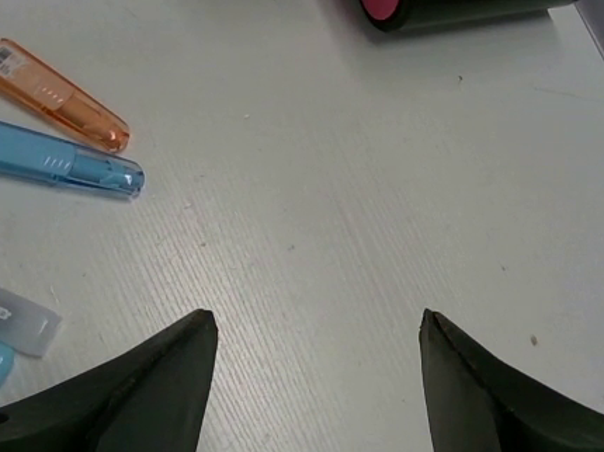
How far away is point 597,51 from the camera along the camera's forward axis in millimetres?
497

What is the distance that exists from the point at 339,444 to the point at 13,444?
0.278m

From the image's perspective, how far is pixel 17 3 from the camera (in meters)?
0.337

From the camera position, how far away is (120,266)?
1.008 feet

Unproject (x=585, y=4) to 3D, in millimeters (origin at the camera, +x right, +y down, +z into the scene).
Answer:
(273, -213, 524)

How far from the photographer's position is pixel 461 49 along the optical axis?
440mm

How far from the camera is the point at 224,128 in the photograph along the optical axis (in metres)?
0.353

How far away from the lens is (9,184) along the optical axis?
0.995ft

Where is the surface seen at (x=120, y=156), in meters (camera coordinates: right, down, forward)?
(-0.104, -0.039, 0.327)

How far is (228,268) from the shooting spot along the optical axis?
0.326 m

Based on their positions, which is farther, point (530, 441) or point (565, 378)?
point (565, 378)

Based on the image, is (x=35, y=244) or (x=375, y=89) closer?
(x=35, y=244)

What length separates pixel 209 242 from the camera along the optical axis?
12.88 inches

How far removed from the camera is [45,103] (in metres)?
0.312

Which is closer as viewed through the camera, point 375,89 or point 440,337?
point 440,337

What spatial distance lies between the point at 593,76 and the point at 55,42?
0.432 m

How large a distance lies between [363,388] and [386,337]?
3.6 cm

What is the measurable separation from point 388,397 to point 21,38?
30.1 cm

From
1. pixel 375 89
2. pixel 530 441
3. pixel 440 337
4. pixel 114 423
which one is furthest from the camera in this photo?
pixel 375 89

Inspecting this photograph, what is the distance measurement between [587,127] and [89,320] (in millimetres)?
418

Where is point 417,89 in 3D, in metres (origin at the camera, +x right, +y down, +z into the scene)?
(0.087, -0.102, 0.413)

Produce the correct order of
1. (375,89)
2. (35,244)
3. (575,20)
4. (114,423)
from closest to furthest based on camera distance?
1. (114,423)
2. (35,244)
3. (375,89)
4. (575,20)

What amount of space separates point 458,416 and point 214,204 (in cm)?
25.2
